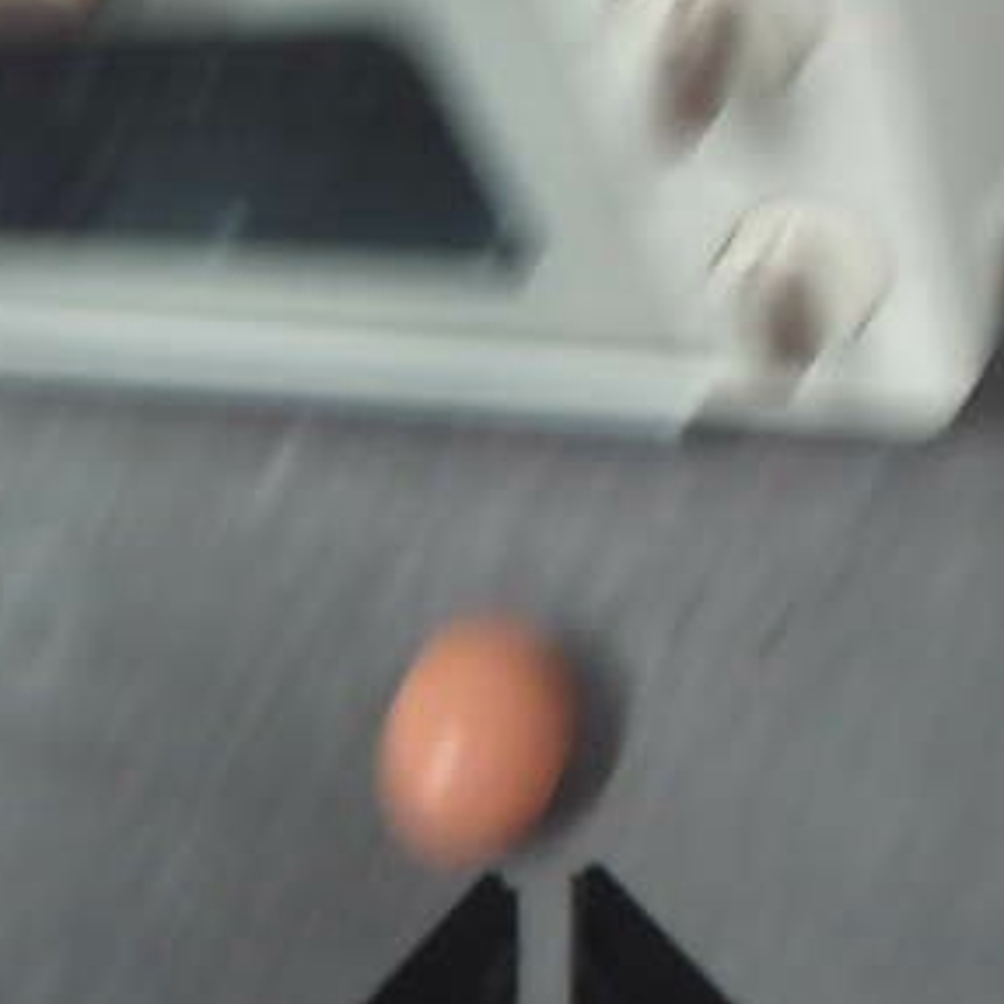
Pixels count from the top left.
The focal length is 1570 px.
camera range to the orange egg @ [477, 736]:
36.2 cm
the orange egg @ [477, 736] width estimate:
4.4 cm
